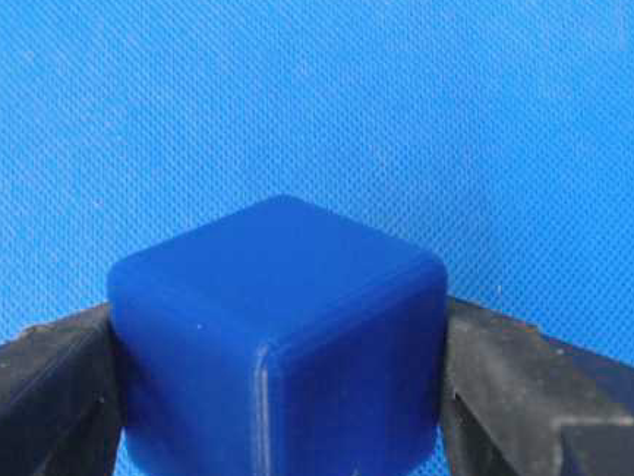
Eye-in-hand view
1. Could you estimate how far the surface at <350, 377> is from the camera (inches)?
Around 5.3 inches.
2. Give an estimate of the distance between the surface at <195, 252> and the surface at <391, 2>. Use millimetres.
Around 97 millimetres.
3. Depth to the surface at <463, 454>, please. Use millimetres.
Around 134 millimetres.
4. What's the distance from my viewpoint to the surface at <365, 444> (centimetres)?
Around 14.2 centimetres.
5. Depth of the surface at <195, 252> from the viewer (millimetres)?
Around 144 millimetres.
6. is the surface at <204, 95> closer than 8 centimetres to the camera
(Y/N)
N.
